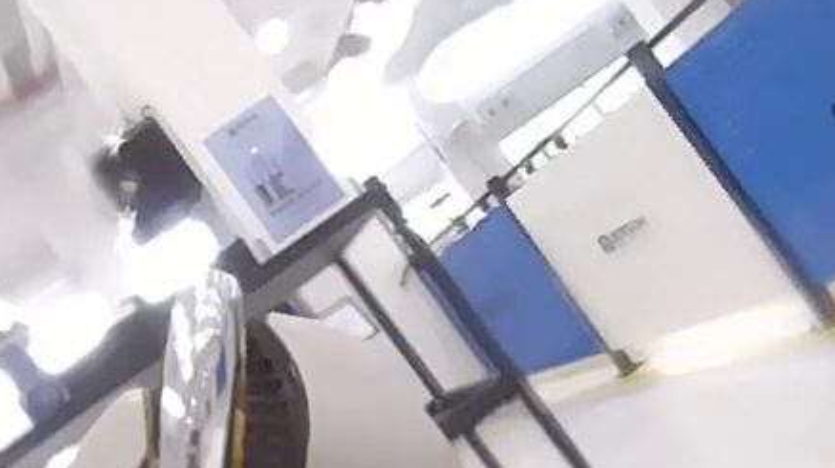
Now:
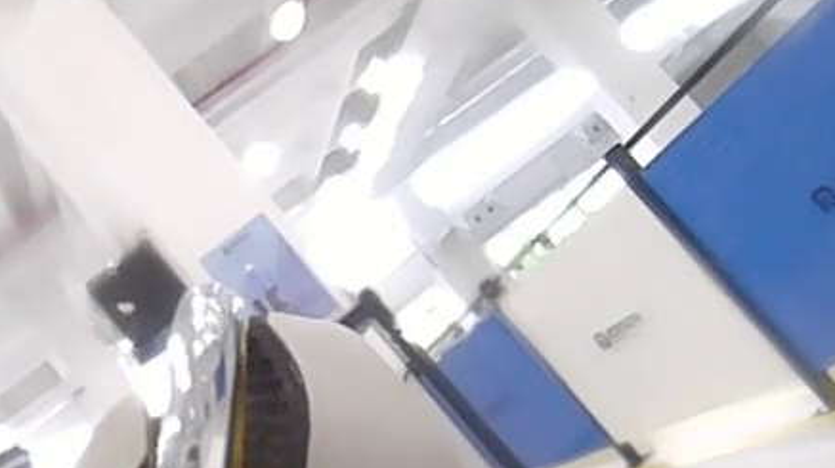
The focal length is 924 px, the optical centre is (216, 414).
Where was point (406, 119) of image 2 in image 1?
[425, 0]
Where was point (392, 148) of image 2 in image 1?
[408, 30]
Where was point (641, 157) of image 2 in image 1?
[663, 57]
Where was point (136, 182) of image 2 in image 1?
[142, 55]
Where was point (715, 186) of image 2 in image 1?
[735, 92]
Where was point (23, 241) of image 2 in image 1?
[23, 110]
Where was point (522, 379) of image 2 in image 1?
[523, 279]
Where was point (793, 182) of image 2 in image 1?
[814, 94]
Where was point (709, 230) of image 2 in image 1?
[724, 136]
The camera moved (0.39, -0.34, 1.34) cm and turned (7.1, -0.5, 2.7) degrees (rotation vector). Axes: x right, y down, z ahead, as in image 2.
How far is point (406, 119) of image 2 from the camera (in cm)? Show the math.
In image 1: (425, 0)
Lens distortion: small
With the camera's turn undone = (425, 0) rotated by (-7.1, 0.5, -2.7) degrees = (407, 121)
Disparity in y = 121 - 119 = 2 px, too small to triangulate
Depth ≈ 539.1 cm
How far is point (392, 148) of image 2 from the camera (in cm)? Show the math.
In image 1: (408, 30)
Lens distortion: small
With the camera's turn undone = (408, 30) rotated by (-7.1, 0.5, -2.7) degrees = (393, 149)
Disparity in x = 393 - 392 = 1 px, too small to triangulate
Depth ≈ 551.9 cm
